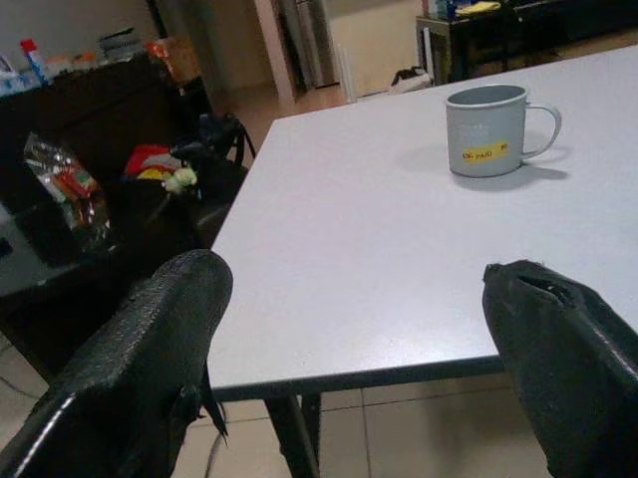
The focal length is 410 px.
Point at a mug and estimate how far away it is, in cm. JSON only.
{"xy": [488, 129], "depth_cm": 39.4}
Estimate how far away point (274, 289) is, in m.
0.333
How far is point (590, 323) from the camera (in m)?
0.066
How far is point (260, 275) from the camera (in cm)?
35.3
